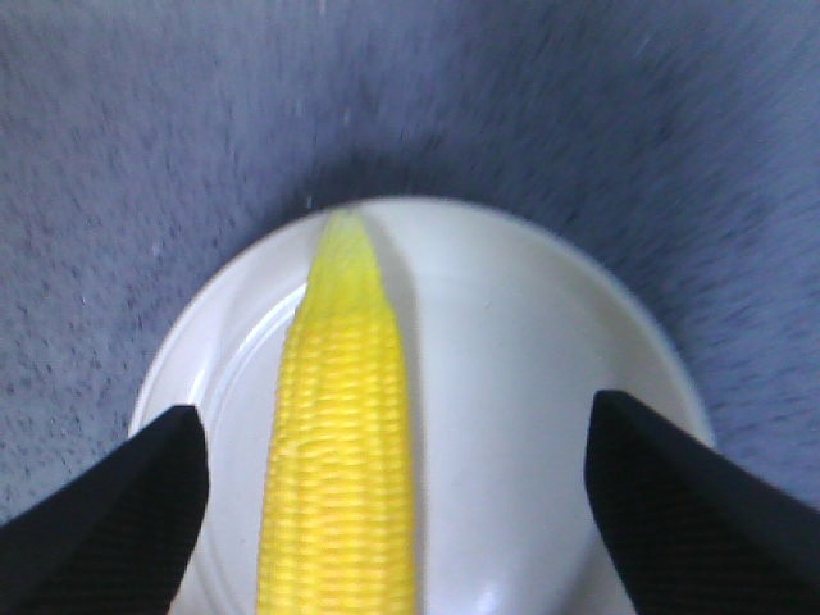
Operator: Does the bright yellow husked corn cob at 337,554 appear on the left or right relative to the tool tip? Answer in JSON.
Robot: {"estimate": "left"}
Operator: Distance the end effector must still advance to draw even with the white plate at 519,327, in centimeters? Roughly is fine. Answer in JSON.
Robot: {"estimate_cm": 9}
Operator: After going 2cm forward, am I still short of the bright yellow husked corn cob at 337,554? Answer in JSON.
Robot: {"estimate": true}
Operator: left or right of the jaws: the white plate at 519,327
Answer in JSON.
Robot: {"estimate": "right"}
